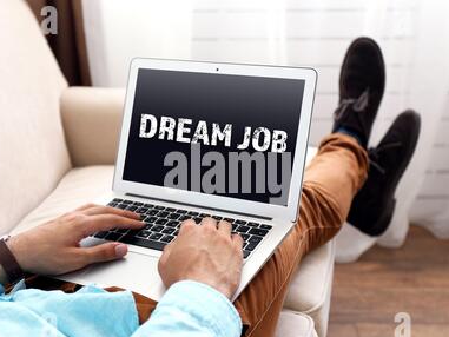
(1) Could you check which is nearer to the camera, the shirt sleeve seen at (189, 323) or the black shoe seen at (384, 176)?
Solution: The shirt sleeve is in front.
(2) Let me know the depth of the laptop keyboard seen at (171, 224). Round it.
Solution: Estimated at 136 centimeters.
